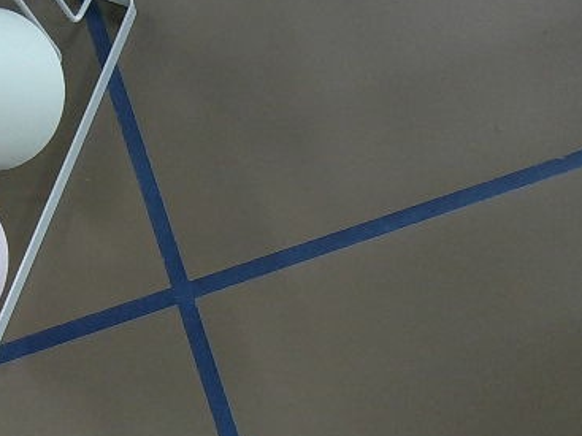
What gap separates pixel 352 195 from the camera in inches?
16.83

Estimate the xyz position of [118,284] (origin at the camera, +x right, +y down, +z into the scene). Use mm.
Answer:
(-96, 37, 406)

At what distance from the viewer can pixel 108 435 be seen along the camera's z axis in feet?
1.27

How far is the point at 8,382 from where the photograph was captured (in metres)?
0.39

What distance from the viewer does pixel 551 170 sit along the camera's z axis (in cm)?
43.9

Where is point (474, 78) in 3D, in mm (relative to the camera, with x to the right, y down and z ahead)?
(111, -84, 449)

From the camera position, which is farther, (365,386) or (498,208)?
(498,208)

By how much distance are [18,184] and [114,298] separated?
0.282ft

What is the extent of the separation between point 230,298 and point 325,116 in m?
0.12

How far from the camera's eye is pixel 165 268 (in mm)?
410

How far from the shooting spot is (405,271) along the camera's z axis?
420mm

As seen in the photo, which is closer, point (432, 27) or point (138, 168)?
point (138, 168)

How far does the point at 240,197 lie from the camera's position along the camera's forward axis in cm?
42.2

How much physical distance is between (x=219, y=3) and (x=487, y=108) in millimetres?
174

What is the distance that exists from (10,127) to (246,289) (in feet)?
0.53

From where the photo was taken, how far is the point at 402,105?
17.39 inches

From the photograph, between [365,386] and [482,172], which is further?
[482,172]

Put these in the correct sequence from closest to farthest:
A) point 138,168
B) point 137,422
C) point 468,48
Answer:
point 137,422 → point 138,168 → point 468,48

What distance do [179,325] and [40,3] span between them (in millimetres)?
212

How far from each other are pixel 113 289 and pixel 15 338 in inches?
2.29

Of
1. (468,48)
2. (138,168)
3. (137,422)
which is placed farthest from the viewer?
(468,48)

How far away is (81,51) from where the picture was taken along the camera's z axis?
43.3 cm

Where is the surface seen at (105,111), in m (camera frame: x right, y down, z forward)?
(-0.108, -0.062, 0.427)
